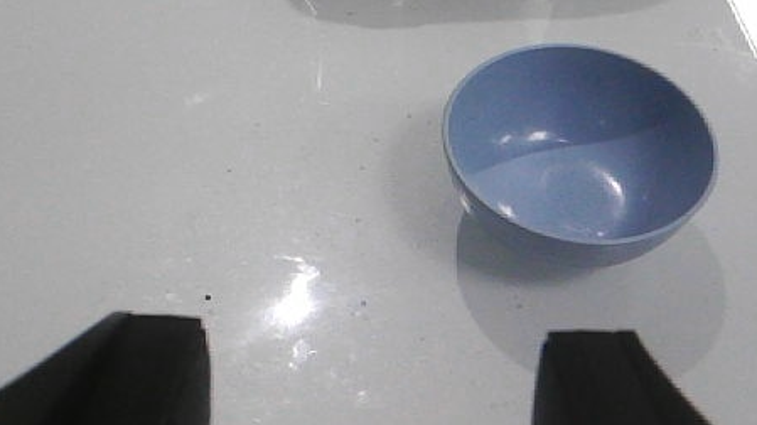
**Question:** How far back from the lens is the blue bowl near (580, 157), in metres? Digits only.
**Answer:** 0.465

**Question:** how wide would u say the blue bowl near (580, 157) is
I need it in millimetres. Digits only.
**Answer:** 132

